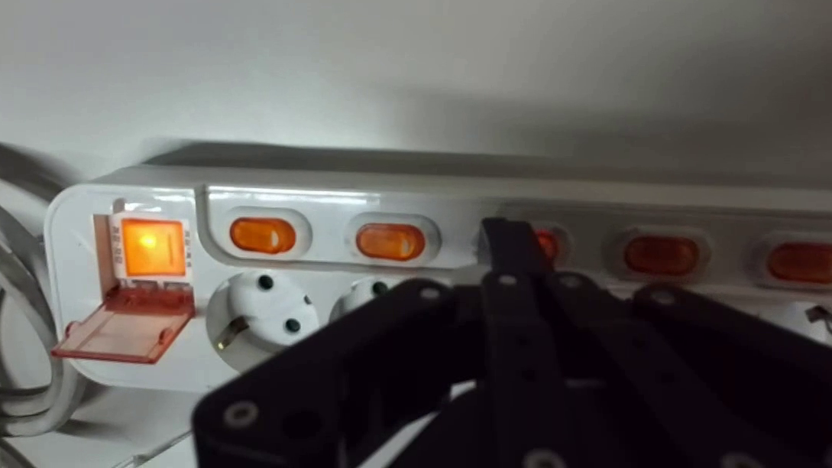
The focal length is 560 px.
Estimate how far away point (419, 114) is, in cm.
20.7
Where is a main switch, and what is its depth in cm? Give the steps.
Position in the image: (153, 247)
Opposite edges: (121, 247), (185, 246)
Span in the image = sqrt((185 - 121)^2 + (247 - 246)^2) = 64 px
True span ≈ 2.3 cm
Depth = focal length * true span / span in the image = 560 * 2.3 / 64 = 20.1 cm
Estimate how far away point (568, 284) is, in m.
0.13
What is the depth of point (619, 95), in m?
0.20
